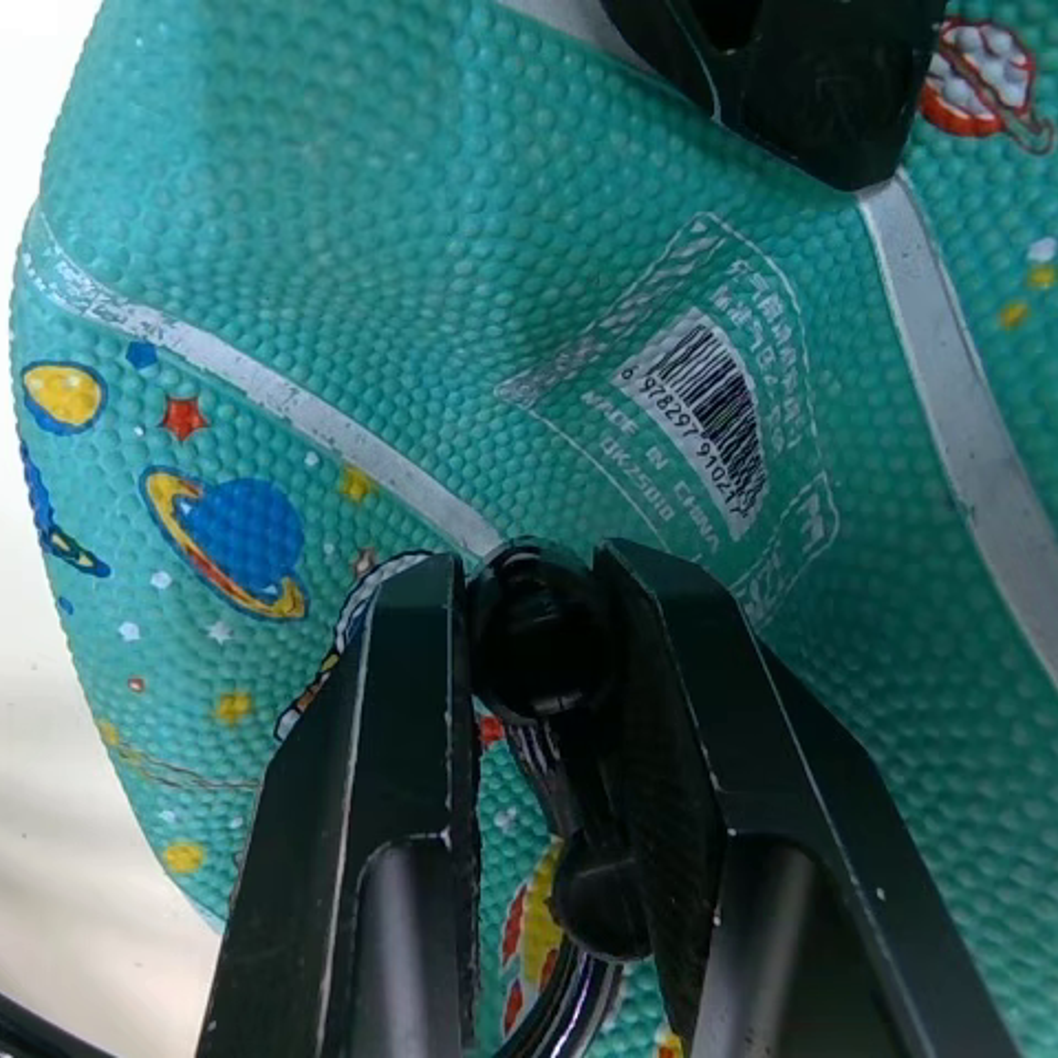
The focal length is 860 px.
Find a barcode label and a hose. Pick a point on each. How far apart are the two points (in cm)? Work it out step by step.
Barcode label: at (699, 452), depth ~ 10.7 cm
Hose: at (545, 640), depth ~ 9.0 cm
Offset in the image plane ~ 3.0 cm
Depth offset = 10.7 - 9.0 = 1.7 cm
Total distance = sqrt(offset in the image plane**2 + depth offset**2) = sqrt(3.0**2 + 1.7**2) = 3.4 cm
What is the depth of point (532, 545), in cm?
9.5
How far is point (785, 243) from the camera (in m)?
0.096
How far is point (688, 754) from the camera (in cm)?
6.6
